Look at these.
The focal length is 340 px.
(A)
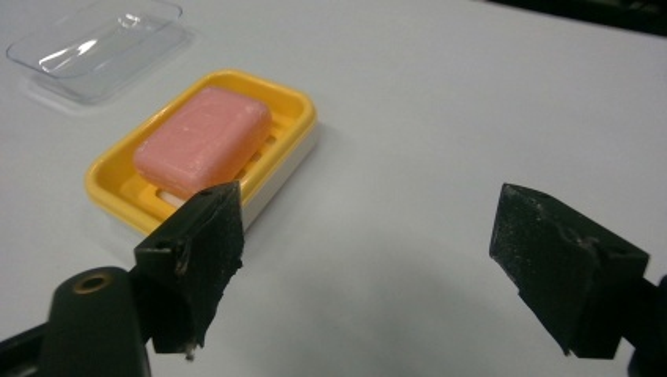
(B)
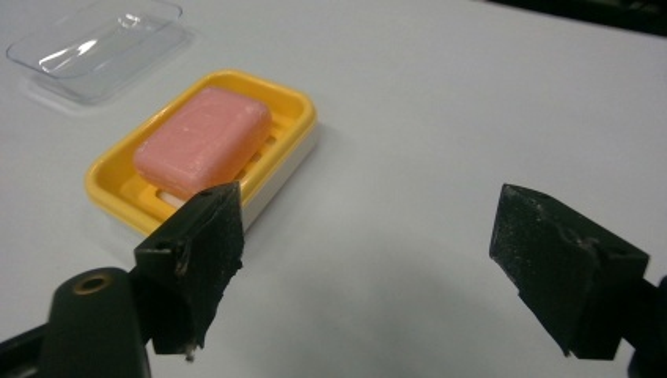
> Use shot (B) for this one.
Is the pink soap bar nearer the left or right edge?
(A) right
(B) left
B
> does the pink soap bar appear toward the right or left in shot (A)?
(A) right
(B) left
B
